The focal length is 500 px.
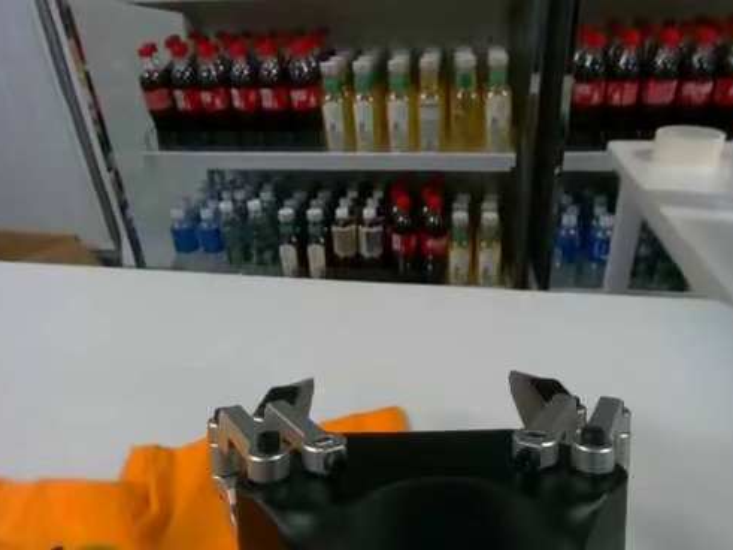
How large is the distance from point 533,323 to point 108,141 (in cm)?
110.2

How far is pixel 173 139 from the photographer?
1240 millimetres

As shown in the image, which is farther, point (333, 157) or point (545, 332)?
point (333, 157)

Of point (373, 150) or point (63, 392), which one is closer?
point (63, 392)

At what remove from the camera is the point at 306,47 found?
1.105 metres

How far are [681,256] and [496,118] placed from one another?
24.31 inches

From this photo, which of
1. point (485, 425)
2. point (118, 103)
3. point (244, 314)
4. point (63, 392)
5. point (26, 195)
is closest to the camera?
point (485, 425)

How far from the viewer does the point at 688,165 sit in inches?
28.44

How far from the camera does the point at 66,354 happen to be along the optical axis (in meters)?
0.390

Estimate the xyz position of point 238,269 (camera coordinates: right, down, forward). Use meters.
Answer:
(-0.335, -0.014, 1.331)

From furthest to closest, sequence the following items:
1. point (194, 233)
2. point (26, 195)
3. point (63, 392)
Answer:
point (26, 195)
point (194, 233)
point (63, 392)

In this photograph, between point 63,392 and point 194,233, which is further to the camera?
point 194,233

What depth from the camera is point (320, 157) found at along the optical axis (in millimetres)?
1131

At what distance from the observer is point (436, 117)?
41.88 inches

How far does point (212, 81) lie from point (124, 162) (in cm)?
29.2

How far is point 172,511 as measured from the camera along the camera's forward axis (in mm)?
259

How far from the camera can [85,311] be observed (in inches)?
17.60

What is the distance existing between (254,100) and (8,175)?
1.548m

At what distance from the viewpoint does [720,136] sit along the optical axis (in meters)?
0.724

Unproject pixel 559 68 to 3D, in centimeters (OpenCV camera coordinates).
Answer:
(35.4, -38.0, 88.5)

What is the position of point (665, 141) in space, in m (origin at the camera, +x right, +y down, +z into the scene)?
(0.470, -0.210, 0.744)

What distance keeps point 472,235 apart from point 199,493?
1.023 m

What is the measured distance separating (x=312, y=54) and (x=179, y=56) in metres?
0.314
